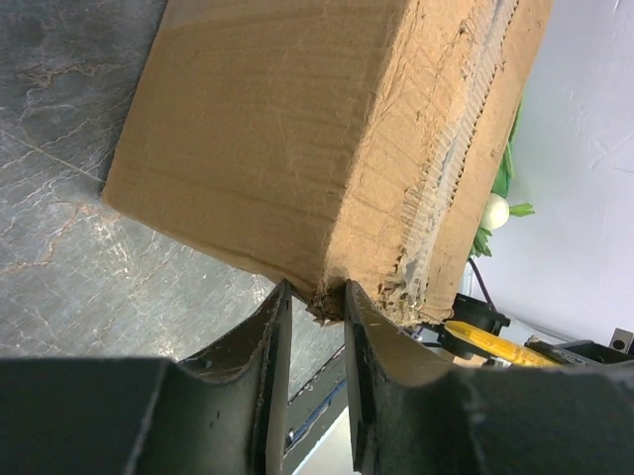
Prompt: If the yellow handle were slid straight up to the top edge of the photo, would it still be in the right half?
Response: Yes

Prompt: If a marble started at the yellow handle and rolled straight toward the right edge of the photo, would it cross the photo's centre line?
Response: No

